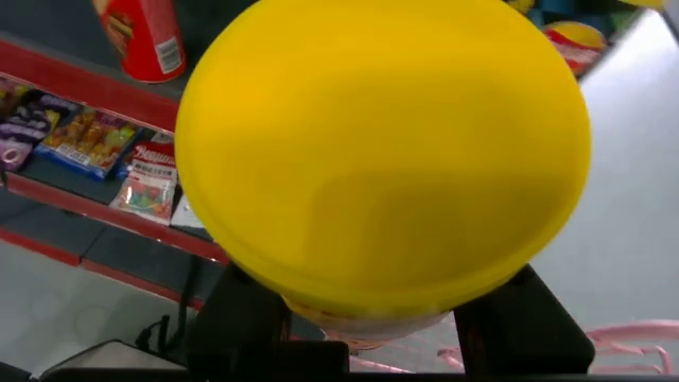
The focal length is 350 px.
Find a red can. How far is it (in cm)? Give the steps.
Pixel: (140, 24)
Edges: (114, 44), (178, 28)
Size in the image = √((178 − 114)² + (44 − 28)²) = 66 px
Physical size ≈ 5.5 cm
Distance from the camera = focal length × physical size / size in the image = 350 × 5.5 / 66 = 29.2 cm
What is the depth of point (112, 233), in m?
1.08
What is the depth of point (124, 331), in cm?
103.1
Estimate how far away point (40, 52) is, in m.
0.35
